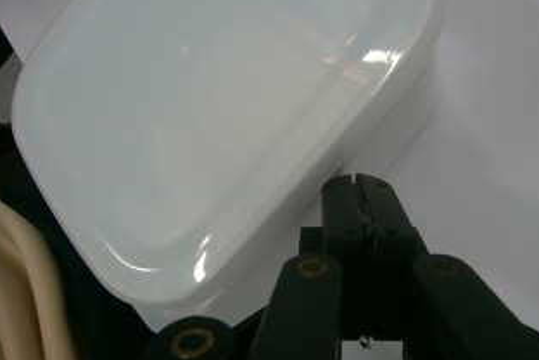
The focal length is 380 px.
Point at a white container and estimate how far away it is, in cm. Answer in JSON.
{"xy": [209, 87], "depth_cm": 15.2}
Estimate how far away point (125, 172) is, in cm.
15.3
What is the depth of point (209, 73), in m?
0.154
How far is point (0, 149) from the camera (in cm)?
40.5
